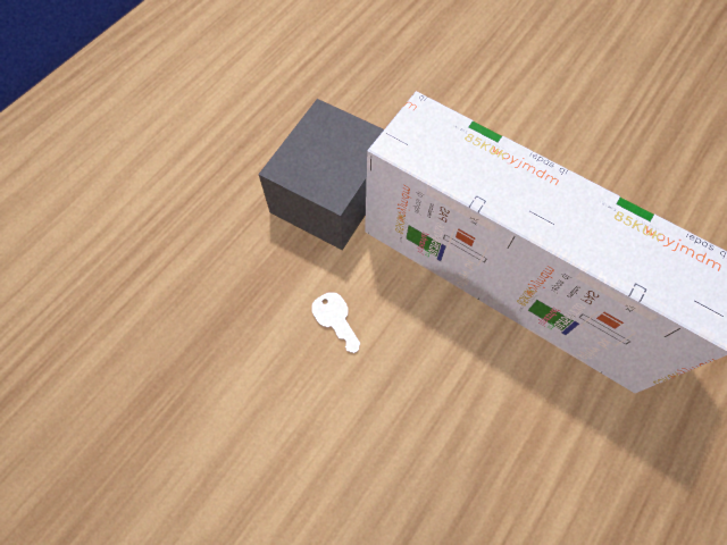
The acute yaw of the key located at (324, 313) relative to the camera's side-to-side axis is 58°.
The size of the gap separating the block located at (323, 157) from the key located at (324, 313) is 2.9 centimeters.
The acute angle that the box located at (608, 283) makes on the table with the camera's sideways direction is 34°.
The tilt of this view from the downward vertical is 24°.
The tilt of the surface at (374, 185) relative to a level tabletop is 90°.
